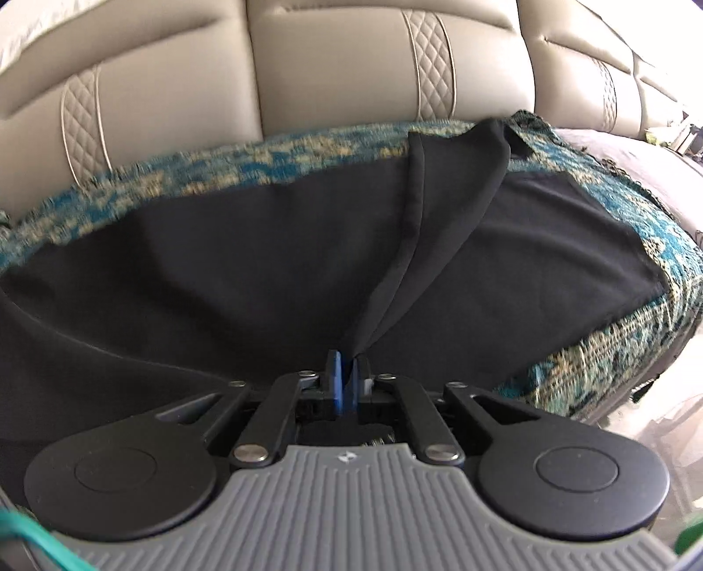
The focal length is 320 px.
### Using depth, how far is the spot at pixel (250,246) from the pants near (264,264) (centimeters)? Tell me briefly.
Somewhere around 2.1 centimeters.

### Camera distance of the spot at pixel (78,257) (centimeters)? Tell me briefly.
Approximately 22.2 centimeters.

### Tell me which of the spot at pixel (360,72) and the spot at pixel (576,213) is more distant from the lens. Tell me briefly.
My answer is the spot at pixel (360,72).

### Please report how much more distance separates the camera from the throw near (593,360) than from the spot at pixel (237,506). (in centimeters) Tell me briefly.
That's about 14.3 centimeters.

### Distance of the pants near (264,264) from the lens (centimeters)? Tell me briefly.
Estimated at 22.8 centimeters.

